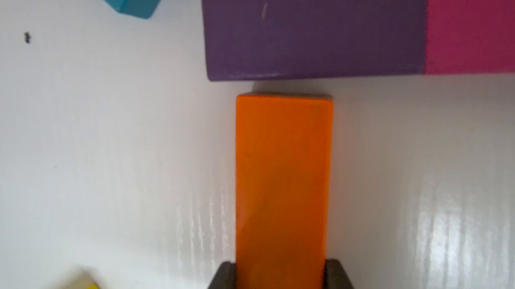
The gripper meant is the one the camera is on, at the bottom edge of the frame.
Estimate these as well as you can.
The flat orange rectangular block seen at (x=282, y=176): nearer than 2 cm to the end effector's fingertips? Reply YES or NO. NO.
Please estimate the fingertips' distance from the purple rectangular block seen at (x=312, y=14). 3.2 in.
